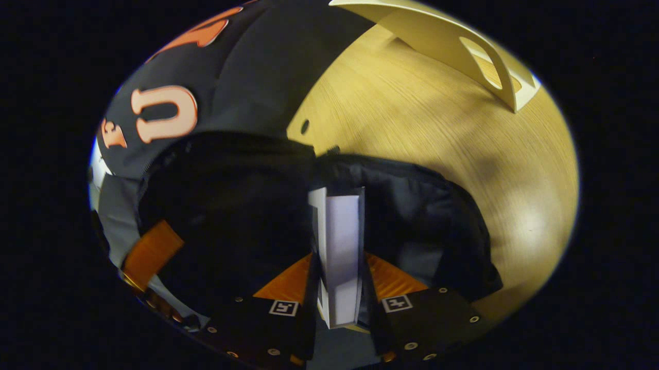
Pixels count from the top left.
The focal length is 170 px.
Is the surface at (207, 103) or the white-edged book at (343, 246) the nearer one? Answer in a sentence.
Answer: Out of the surface at (207, 103) and the white-edged book at (343, 246), closest to the camera is the white-edged book at (343, 246).
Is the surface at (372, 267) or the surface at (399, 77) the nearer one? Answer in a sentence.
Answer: Out of the surface at (372, 267) and the surface at (399, 77), closest to the camera is the surface at (372, 267).
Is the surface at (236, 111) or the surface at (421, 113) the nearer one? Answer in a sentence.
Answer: Out of the surface at (236, 111) and the surface at (421, 113), closest to the camera is the surface at (421, 113).
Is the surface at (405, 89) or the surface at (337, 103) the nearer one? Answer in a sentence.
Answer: Out of the surface at (405, 89) and the surface at (337, 103), closest to the camera is the surface at (405, 89).
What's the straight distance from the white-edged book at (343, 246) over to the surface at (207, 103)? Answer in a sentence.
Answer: In the real scene, the white-edged book at (343, 246) and the surface at (207, 103) are separated by 56.3 cm, point to point.
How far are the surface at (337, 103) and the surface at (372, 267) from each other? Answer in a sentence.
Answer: The 3D distance between the surface at (337, 103) and the surface at (372, 267) comes to 38.2 cm.
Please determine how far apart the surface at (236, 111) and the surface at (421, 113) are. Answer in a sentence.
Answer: Taking depth into account, the surface at (236, 111) and the surface at (421, 113) are 53.3 cm apart.
